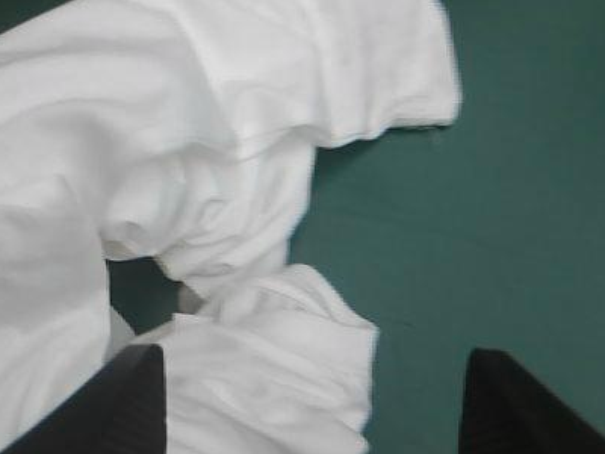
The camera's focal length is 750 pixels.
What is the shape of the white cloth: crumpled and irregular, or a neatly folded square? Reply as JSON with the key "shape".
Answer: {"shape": "crumpled and irregular"}
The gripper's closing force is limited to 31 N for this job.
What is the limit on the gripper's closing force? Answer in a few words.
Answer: 31 N
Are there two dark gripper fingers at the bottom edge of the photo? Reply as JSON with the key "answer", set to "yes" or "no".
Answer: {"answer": "yes"}
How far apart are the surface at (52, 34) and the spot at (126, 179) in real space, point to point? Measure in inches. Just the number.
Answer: 2.1
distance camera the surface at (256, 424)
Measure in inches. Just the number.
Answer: 9.8
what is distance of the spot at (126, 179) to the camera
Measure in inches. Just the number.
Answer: 9.3
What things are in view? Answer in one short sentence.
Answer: Rumpled white fabric, a dark green surface and two dark gripper fingers are in view.
